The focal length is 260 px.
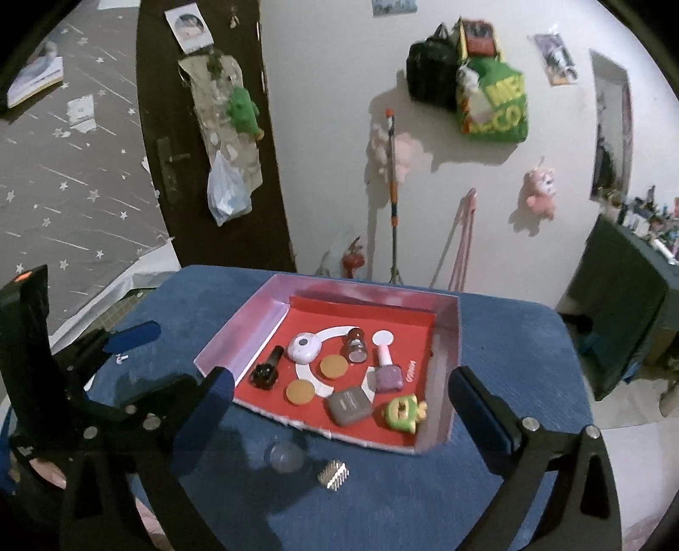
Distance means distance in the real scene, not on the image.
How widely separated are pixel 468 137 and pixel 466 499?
118.9 cm

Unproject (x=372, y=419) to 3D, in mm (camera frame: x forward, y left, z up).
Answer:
(290, -39, -153)

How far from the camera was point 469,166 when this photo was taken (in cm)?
101.5

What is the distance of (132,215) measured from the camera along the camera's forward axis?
59.3cm

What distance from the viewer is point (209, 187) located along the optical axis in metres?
0.908

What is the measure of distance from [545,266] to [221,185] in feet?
5.468

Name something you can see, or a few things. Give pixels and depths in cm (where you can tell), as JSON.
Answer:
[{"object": "clear glass-like dome", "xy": [283, 457]}, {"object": "ribbed metallic cylinder", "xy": [333, 476], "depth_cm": 21.8}]

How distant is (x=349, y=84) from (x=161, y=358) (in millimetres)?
1330

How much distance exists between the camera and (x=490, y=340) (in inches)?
14.43

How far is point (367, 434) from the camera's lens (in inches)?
10.82

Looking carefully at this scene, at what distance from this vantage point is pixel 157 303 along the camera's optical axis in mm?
548

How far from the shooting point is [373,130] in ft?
3.539

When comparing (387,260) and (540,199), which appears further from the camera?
(387,260)

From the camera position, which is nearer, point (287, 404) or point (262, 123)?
point (287, 404)

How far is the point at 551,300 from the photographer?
1.200 metres

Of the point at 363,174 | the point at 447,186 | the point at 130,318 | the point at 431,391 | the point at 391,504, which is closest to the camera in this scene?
the point at 391,504

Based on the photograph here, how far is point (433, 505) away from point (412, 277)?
1.386 metres

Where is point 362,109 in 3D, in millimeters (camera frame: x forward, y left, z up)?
(1026, -109, 899)
